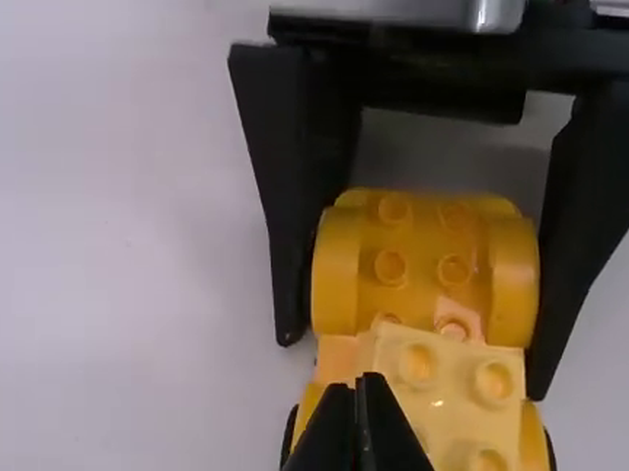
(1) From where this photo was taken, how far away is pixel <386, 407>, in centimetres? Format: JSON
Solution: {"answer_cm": 8.0}
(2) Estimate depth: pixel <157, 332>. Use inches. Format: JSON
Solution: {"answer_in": 6.8}
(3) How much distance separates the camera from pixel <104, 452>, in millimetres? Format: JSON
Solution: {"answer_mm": 160}
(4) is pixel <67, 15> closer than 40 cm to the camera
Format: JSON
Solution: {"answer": true}
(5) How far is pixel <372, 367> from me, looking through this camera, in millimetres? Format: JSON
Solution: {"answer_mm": 124}
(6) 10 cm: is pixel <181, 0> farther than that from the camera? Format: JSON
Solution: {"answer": true}
